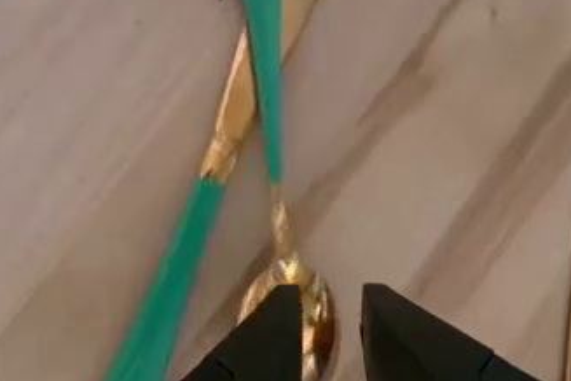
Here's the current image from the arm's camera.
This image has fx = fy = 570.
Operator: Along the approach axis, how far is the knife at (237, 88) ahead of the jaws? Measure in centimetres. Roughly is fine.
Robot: 8
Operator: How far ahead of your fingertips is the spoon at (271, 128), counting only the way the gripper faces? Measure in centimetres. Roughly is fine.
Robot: 8
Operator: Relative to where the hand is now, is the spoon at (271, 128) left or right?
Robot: left
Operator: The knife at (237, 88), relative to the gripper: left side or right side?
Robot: left
